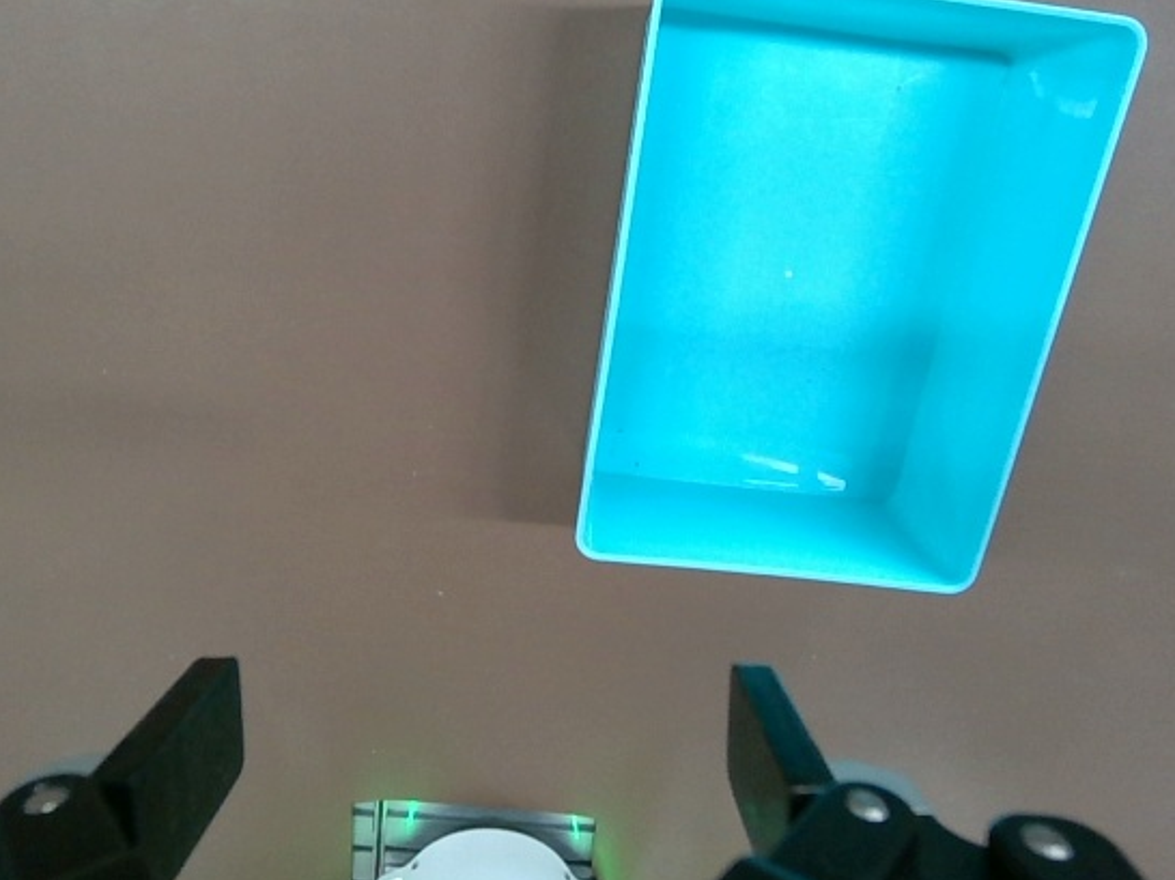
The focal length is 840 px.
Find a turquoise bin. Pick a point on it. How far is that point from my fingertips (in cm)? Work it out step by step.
Where the fingertips would meet: pixel (492, 683), depth ≈ 16.4 cm
Turquoise bin: pixel (870, 162), depth ≈ 51.3 cm
Ahead = object depth - fingertip depth = 51.3 - 16.4 = 34.9 cm
Right of the fingertips ≈ 21.1 cm
Down from the fingertips ≈ -19.4 cm
Distance = sqrt(ahead^2 + right^2 + down^2) = sqrt(34.9^2 + 21.1^2 + (-19.4)^2) = 45.2 cm
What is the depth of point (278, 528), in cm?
58.7
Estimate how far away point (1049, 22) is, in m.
0.400
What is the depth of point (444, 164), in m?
0.512
